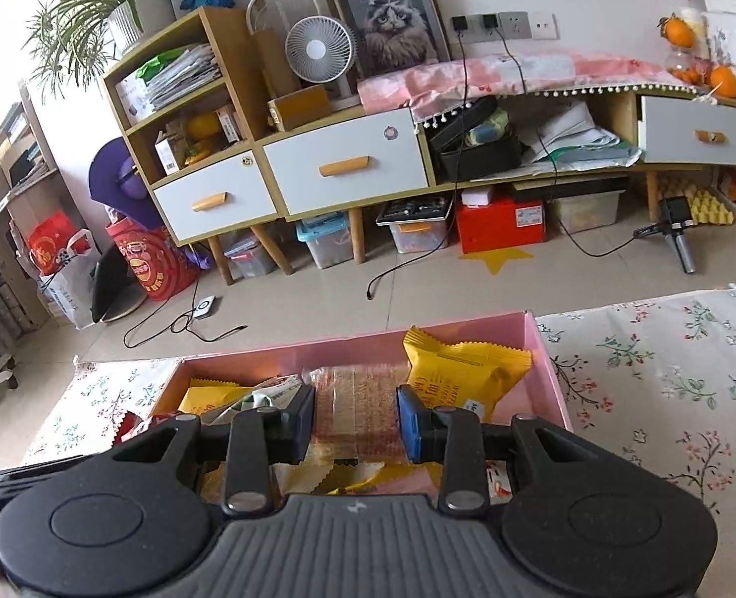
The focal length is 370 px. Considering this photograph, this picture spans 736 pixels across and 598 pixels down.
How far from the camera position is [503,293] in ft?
2.546

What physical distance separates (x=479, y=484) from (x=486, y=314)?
72.4 centimetres

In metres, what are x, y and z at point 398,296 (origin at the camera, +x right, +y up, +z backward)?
(0.073, 0.007, -0.871)

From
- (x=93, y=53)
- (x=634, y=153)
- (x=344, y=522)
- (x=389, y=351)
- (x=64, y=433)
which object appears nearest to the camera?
(x=344, y=522)

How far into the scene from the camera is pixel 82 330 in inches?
50.61

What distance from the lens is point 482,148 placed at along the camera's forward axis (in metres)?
0.742

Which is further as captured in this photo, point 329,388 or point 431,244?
point 431,244

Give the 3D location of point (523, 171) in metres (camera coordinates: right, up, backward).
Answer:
(0.359, 0.295, -0.759)

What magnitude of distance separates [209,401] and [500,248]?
33.22 inches

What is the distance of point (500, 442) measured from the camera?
0.084 metres

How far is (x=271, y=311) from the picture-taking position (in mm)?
965

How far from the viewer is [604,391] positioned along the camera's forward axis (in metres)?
0.190

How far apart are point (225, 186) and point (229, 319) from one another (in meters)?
0.370

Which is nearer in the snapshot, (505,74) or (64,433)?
(64,433)

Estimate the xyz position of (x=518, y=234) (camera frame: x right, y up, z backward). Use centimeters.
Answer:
(38.2, 16.4, -87.4)

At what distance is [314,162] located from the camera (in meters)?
0.828

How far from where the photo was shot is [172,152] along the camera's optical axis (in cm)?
86.7

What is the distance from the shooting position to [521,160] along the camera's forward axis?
76.0 cm

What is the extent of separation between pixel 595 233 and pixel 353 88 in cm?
75.3

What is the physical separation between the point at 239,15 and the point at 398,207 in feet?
2.312

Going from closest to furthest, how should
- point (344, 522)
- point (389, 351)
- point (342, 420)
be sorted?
point (344, 522)
point (342, 420)
point (389, 351)

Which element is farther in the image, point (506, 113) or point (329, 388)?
point (506, 113)

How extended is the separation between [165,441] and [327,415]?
0.194ft
